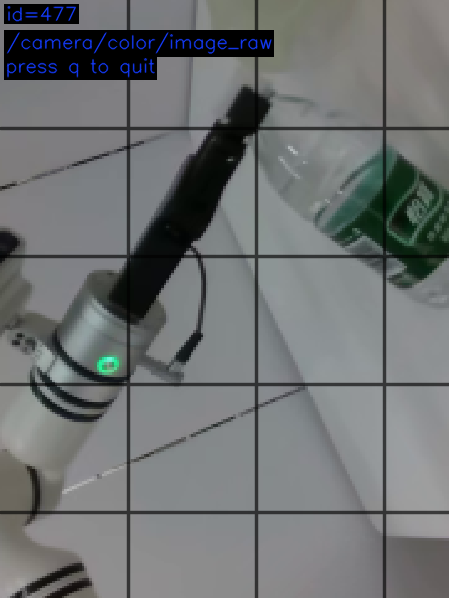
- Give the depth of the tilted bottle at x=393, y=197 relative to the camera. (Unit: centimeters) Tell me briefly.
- Roughly 36.6 centimetres.
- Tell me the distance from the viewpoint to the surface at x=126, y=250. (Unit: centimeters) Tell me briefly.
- Roughly 91.7 centimetres.
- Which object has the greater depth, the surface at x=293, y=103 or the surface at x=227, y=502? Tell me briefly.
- That's the surface at x=227, y=502.
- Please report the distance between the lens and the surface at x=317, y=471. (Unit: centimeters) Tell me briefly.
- Roughly 87.3 centimetres.
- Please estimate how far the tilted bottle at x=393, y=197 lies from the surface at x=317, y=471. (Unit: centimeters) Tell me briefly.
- Looks like 57.9 centimetres.
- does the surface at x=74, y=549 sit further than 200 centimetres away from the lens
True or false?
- false
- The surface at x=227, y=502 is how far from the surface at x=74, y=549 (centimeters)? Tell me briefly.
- That's roughly 19.2 centimetres.
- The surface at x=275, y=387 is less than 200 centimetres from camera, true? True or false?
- true
